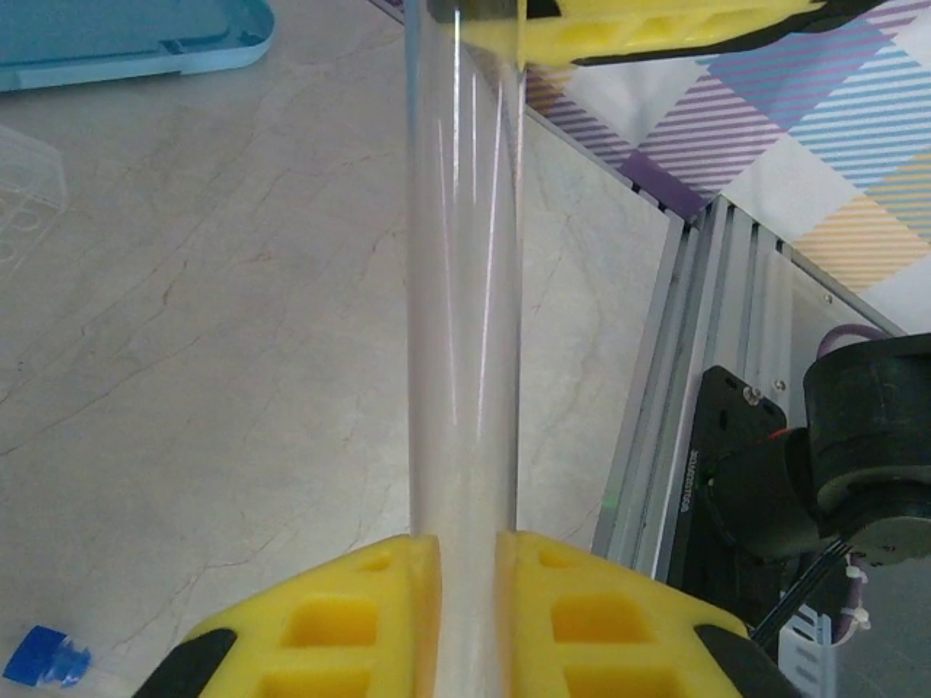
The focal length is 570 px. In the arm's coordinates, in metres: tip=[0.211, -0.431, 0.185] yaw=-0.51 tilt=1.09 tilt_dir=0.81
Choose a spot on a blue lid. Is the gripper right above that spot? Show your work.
Blue lid: at (56, 42)
Where the gripper would land: (280, 655)
Offset right in the image: about -0.162 m
Offset up in the image: about 0.275 m
Image right, in the arm's axes = (cos(yaw), sin(yaw)) = (cos(-0.51), sin(-0.51)) = (0.873, -0.488)
Image up, in the arm's axes = (-sin(yaw), cos(yaw)) = (0.488, 0.873)
Move = offset right * image right + offset up * image up = -0.162 * (0.873, -0.488) + 0.275 * (0.488, 0.873) = (-0.007, 0.319) m
Target = tip + move = (0.211, -0.431) + (-0.007, 0.319) = (0.204, -0.112) m
Distance to move = sqrt((-0.007)^2 + 0.319^2) = 0.319 m
Lined up (within 0.02 m)? 0.319 >= 0.02, so no
